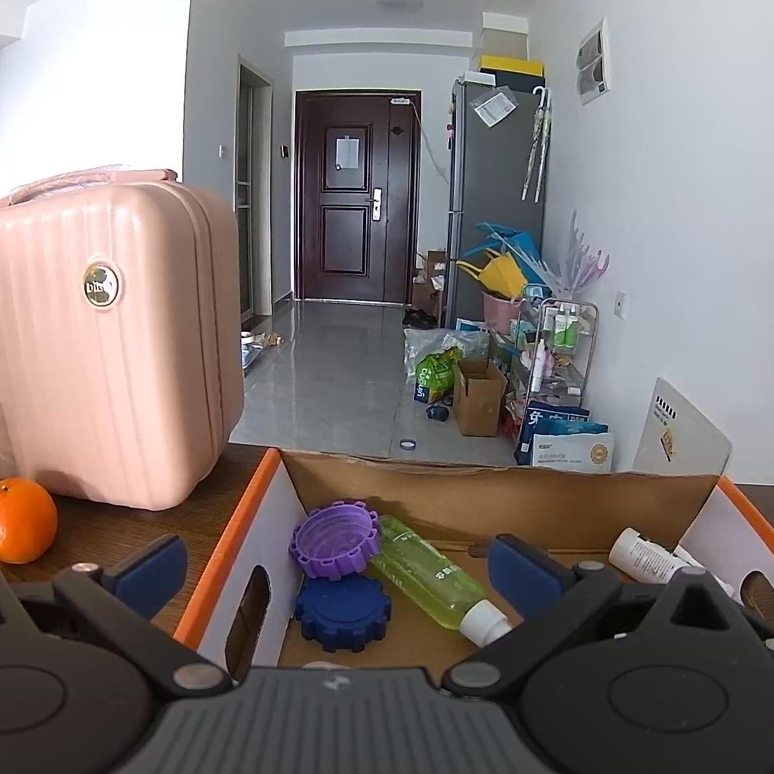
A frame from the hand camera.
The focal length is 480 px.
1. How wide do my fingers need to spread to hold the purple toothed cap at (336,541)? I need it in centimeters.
5.3 cm
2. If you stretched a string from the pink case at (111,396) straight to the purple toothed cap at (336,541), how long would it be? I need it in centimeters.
16.9 cm
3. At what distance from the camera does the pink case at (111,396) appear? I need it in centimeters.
28.0 cm
